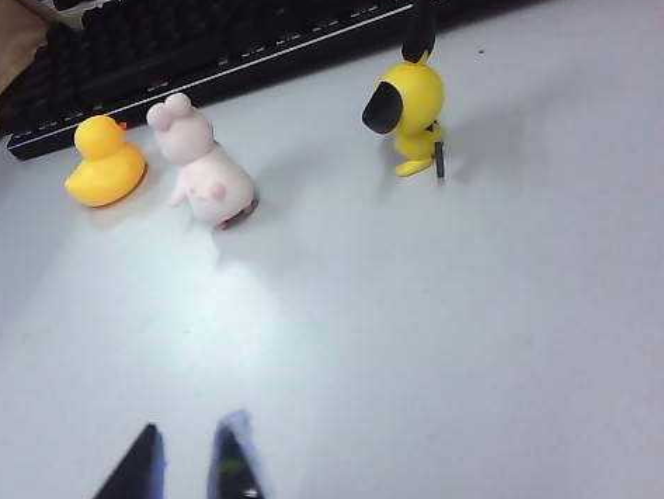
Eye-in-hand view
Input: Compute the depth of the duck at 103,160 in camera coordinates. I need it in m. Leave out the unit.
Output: 0.376
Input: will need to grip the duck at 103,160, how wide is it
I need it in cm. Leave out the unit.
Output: 4.6
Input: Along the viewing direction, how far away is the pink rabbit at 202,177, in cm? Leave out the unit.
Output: 30.7
